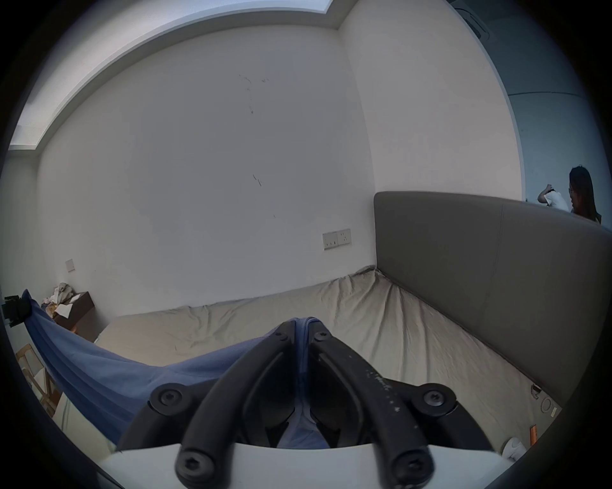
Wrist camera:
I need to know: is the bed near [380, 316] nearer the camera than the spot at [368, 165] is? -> Yes
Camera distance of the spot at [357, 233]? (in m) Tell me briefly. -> The spot at [357, 233] sits 1.061 m from the camera.
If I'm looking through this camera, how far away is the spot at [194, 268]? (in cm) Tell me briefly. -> Measured from the camera, the spot at [194, 268] is 89.4 cm away.
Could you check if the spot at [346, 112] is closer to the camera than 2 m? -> Yes
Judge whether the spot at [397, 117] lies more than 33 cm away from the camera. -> Yes
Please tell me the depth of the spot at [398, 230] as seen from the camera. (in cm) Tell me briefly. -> The depth of the spot at [398, 230] is 82.5 cm.
